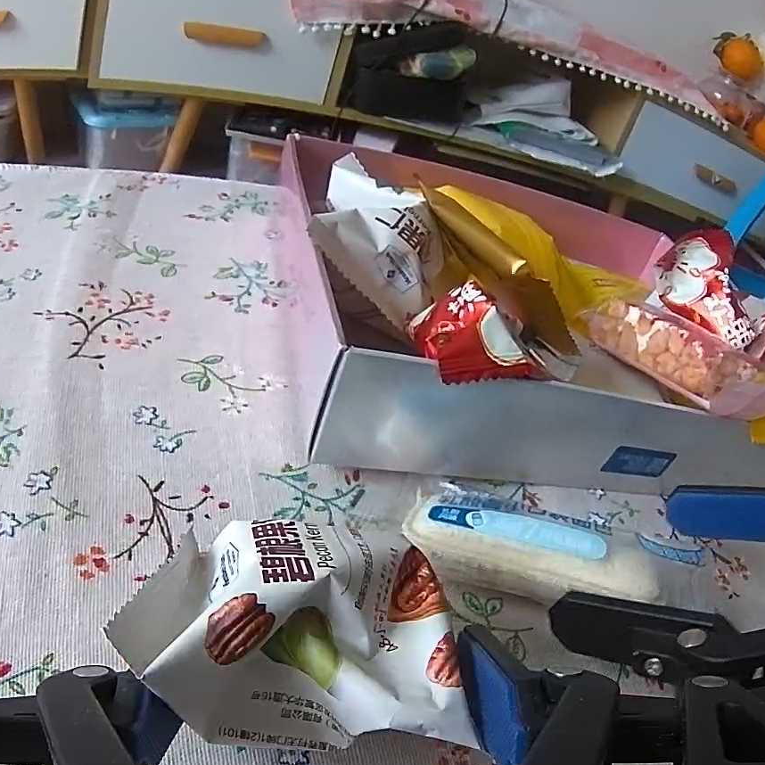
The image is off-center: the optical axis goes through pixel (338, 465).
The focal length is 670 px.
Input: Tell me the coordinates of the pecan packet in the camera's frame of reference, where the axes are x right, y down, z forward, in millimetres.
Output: (-5, 28, 121)
